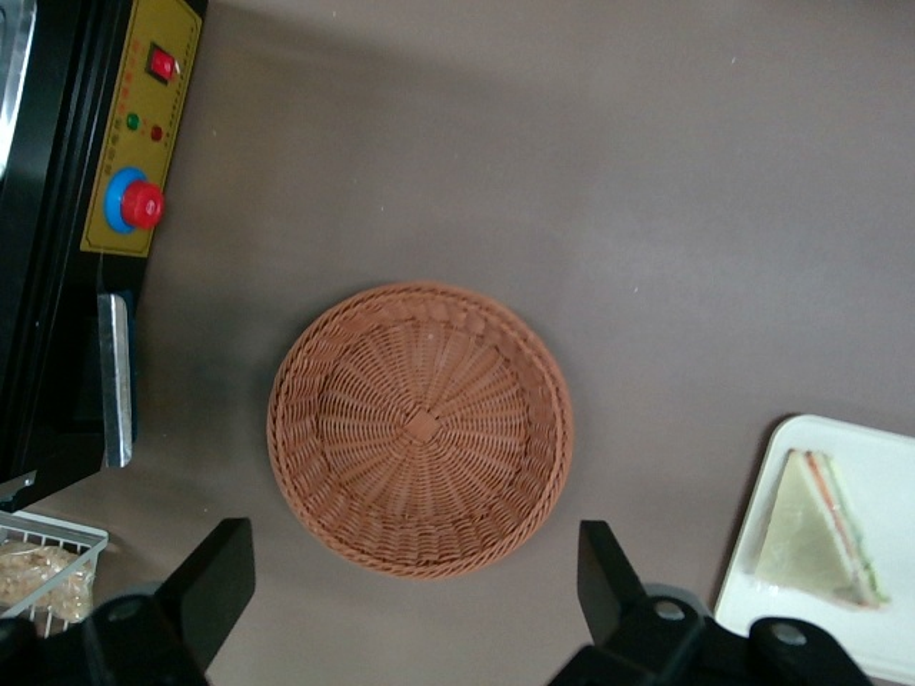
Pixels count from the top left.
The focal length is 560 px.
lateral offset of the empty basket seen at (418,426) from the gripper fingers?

1.2 inches to the left

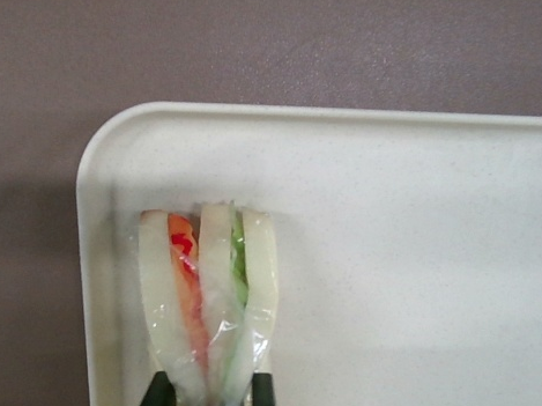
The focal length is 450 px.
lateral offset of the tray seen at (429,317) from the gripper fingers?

3.7 inches to the right

